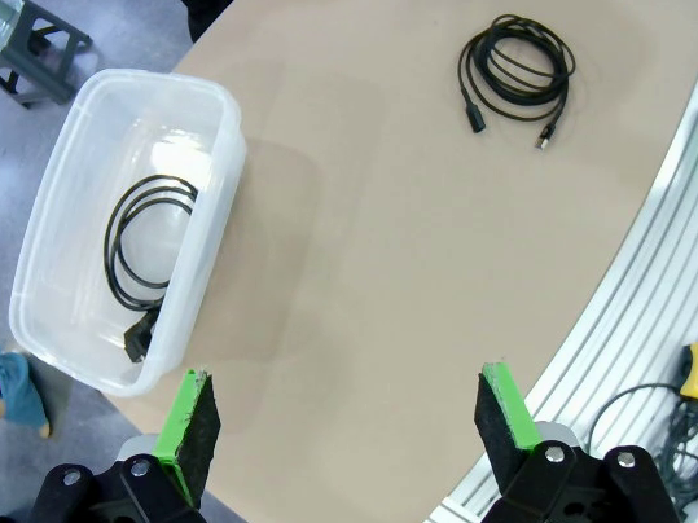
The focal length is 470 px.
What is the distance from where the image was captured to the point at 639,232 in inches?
24.54

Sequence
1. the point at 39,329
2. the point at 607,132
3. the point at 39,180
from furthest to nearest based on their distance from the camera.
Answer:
1. the point at 39,180
2. the point at 607,132
3. the point at 39,329

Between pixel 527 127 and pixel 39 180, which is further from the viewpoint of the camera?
pixel 39 180

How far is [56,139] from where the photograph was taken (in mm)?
1617

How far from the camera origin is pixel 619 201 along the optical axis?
49.5 centimetres

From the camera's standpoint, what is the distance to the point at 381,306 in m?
0.511

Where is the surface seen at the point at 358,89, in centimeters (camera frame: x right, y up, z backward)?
(1.1, 20.8, -54.5)

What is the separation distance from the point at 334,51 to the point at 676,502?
860mm

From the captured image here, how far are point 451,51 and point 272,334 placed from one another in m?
0.407

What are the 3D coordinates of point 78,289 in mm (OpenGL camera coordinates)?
(-345, -36, -530)

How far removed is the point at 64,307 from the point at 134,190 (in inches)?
6.81

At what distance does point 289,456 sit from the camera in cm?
50.1

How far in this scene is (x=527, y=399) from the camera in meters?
0.609

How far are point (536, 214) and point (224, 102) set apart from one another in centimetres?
35.9

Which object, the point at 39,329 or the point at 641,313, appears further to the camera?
the point at 641,313

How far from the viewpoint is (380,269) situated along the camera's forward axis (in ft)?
1.693

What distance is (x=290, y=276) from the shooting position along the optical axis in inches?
20.70

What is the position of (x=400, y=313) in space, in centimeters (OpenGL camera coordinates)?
(5.6, -5.7, -50.8)

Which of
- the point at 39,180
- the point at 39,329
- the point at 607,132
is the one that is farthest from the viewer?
the point at 39,180

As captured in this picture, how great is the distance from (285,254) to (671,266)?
582 millimetres

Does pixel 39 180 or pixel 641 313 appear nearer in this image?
pixel 641 313

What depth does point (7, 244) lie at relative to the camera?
62.48 inches

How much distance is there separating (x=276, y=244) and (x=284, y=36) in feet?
0.910
